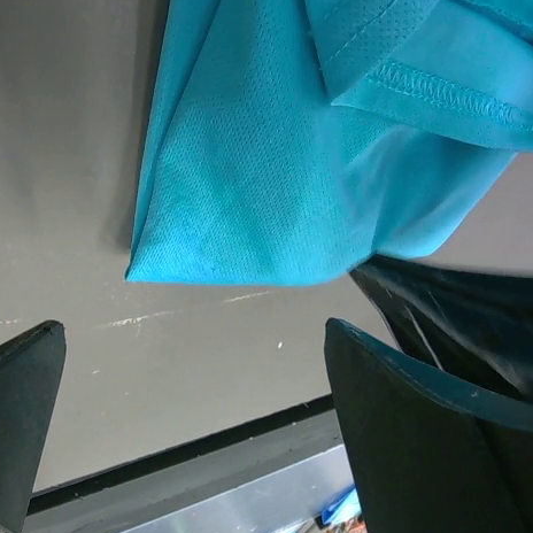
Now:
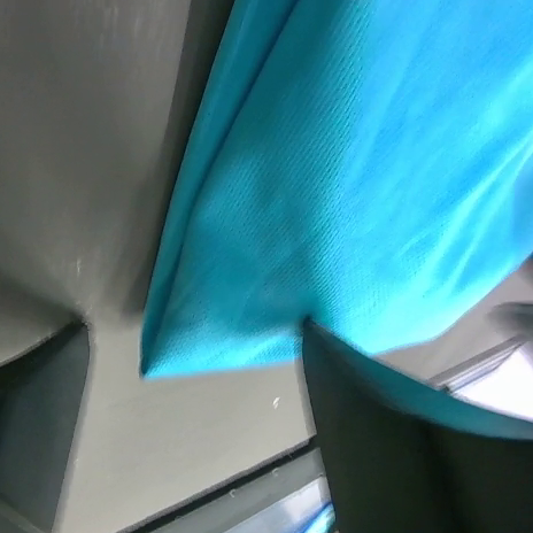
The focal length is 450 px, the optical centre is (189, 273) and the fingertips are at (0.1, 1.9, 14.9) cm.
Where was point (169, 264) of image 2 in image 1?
[146, 196]
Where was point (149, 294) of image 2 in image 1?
[135, 217]
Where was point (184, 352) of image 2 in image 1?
[159, 263]
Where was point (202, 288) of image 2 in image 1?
[168, 212]
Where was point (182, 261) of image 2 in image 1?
[154, 193]
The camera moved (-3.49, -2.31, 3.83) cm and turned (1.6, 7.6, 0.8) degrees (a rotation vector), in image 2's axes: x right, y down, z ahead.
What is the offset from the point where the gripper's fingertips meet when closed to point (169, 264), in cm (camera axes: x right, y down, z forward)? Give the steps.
Match in image 1: (146, 196)
Lens distortion: small
Corrected for the turn = (146, 196) rotated by (-1.6, -7.6, -0.8) degrees = (84, 208)
Parallax in x = 84 - 169 = -85 px
Pixels from centre = 84 - 189 = -105 px
Depth = (focal length * move right - pixels from centre * move ahead) / parallax = (450 * (-3.49) - (-105) * 3.83) / (-85) = (-1570.5 - (-402.15)) / (-85) = -1168.35 / (-85) = 13.7 cm
Right of the camera = (x - centre x) * depth / focal length = (169 - 189) * 13.7 / 450 = -0.6 cm
Down from the camera = (y - centre y) * depth / focal length = (264 - 273) * 13.7 / 450 = -0.3 cm
Offset = (right, down, depth) - fingertips = (-0.6, -0.3, 13.7) - (0.1, 1.9, 14.9) = (-0.7, -2.2, -1.2) cm
Would the fingertips close on that exact spot? no
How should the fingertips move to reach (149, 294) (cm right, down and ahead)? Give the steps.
Match in image 1: (135, 217)
Lens distortion: small
Corrected for the turn = (135, 217) rotated by (-1.6, -7.6, -0.8) degrees = (73, 230)
Parallax in x = 73 - 149 = -76 px
Pixels from centre = 73 - 189 = -116 px
Depth = (focal length * move right - pixels from centre * move ahead) / parallax = (450 * (-3.49) - (-116) * 3.83) / (-76) = (-1570.5 - (-444.28)) / (-76) = -1126.22 / (-76) = 14.8 cm
Right of the camera = (x - centre x) * depth / focal length = (149 - 189) * 14.8 / 450 = -1.3 cm
Down from the camera = (y - centre y) * depth / focal length = (294 - 273) * 14.8 / 450 = 0.7 cm
Offset = (right, down, depth) - fingertips = (-1.3, 0.7, 14.8) - (0.1, 1.9, 14.9) = (-1.4, -1.2, -0.1) cm
Would the fingertips close on that exact spot? maybe
